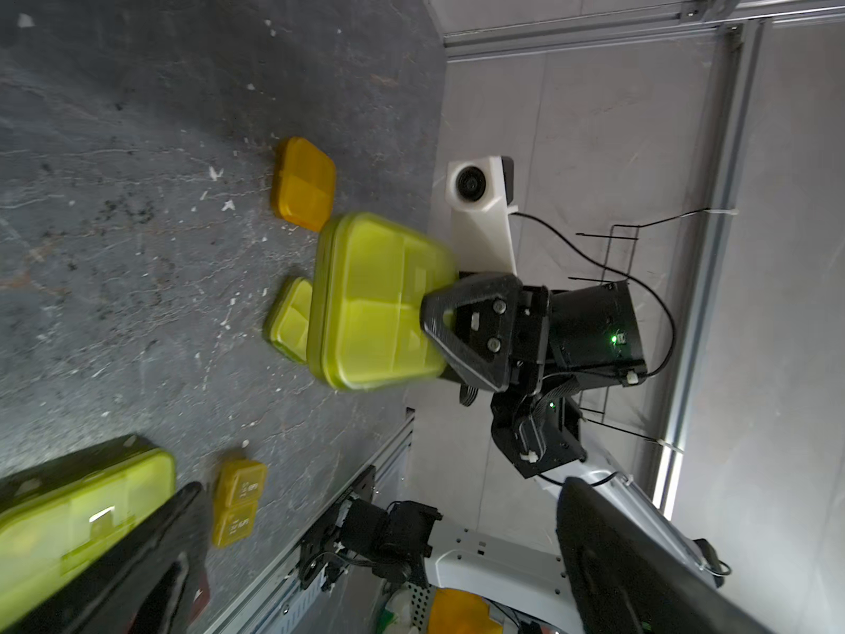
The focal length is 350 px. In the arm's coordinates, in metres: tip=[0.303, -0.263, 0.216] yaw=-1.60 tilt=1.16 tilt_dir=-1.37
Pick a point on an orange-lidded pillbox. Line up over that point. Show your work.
Orange-lidded pillbox: pixel (304, 184)
Where the gripper would land: (13, 368)
Offset right in the picture ≈ 0.210 m
Offset up in the picture ≈ 0.089 m
Picture right, in the arm's axes = (cos(yaw), sin(yaw)) = (cos(-1.60), sin(-1.60)) = (-0.029, -1.000)
Picture up, in the arm's axes = (-sin(yaw), cos(yaw)) = (1.000, -0.029)
Move = offset right * picture right + offset up * picture up = 0.210 * (-0.029, -1.000) + 0.089 * (1.000, -0.029) = (0.083, -0.213) m
New position = tip + move = (0.303, -0.263) + (0.083, -0.213) = (0.386, -0.476) m
Distance to move = sqrt(0.083^2 + (-0.213)^2) = 0.229 m
Lined up to begin with (within 0.02 m)? 0.229 >= 0.02, so no
